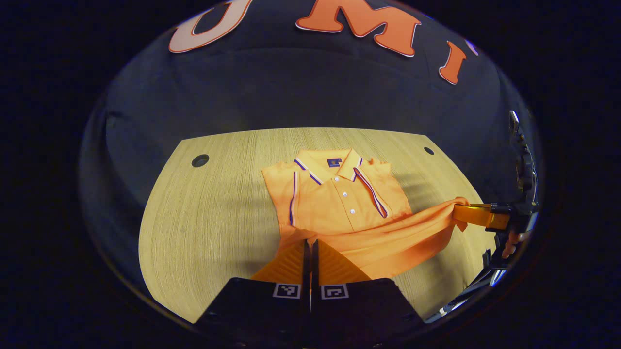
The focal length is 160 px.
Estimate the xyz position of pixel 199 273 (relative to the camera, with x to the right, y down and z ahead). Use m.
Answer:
(-0.202, 0.198, 0.173)

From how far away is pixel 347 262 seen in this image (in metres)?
0.102

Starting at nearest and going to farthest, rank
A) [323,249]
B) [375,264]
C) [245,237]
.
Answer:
[323,249] < [375,264] < [245,237]

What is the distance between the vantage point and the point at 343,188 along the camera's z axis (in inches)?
13.32

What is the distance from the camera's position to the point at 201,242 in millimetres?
220

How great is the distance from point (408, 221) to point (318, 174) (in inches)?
9.23

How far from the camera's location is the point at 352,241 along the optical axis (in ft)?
0.735

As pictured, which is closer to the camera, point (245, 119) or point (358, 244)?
point (358, 244)

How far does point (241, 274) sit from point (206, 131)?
513 millimetres

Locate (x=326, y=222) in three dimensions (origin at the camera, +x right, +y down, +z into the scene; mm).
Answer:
(31, 95, 277)

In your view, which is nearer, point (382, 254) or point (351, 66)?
point (382, 254)

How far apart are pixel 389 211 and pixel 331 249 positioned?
9.08 inches

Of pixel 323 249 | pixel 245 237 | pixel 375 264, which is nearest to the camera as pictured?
pixel 323 249

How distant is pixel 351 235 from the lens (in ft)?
0.785

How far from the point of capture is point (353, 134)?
0.522 m

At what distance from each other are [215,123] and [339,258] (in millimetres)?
544

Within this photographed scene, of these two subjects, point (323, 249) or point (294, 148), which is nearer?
point (323, 249)

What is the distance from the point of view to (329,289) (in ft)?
0.210

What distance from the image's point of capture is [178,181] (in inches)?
12.44

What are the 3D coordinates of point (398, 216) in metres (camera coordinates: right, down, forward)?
(0.192, 0.097, 0.289)

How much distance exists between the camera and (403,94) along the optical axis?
0.405 meters

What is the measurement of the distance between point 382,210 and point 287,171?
0.235m

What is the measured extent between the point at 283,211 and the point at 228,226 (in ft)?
0.379
